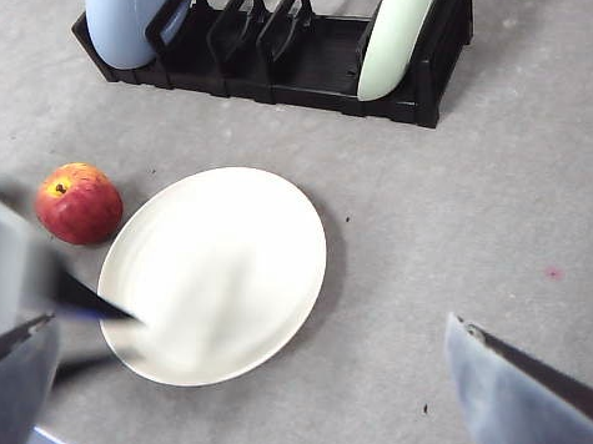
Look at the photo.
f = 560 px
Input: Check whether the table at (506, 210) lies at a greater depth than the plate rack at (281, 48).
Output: no
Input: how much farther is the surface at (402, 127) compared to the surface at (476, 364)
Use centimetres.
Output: 41.3
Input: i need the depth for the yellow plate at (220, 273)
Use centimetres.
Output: 48.2
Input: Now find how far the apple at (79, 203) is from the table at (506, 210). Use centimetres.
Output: 35.7
